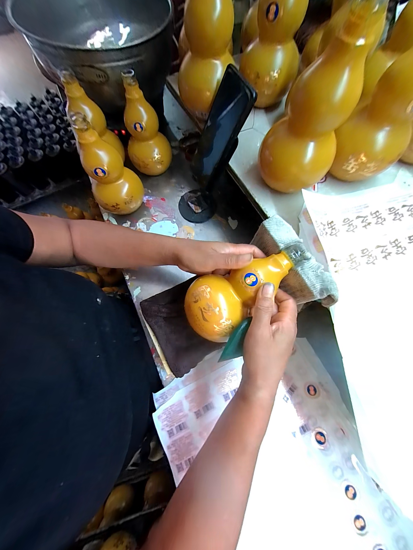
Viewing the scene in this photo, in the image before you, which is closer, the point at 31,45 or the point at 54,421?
the point at 54,421

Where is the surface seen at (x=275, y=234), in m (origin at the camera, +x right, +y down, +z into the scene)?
(0.094, -0.055, 0.240)

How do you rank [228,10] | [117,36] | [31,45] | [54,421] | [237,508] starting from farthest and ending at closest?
[117,36], [31,45], [228,10], [237,508], [54,421]

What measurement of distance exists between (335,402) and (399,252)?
0.881ft

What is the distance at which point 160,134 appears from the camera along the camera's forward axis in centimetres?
40.8

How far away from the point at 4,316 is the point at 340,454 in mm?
484

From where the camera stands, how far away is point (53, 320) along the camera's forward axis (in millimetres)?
179

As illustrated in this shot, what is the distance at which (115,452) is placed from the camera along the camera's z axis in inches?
7.16

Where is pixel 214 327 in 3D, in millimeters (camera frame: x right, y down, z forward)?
(11, 68, 225)

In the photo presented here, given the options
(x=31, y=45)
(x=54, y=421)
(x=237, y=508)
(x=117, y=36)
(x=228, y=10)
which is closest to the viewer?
(x=54, y=421)

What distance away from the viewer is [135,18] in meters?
0.367

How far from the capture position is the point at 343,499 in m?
0.264

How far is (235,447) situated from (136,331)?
0.791 feet

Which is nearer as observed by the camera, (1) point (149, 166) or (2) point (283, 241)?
(2) point (283, 241)

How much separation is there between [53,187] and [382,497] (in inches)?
62.54

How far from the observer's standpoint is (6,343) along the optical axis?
0.479ft

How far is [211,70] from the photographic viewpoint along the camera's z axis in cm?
26.9

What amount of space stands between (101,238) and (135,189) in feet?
0.541

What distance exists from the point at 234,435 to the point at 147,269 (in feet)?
1.029

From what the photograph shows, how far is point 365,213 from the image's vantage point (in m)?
0.277

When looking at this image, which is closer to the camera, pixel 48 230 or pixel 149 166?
pixel 48 230

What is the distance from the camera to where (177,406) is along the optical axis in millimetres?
300

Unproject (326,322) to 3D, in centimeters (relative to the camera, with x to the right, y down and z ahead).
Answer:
(24.8, 9.9, 36.4)
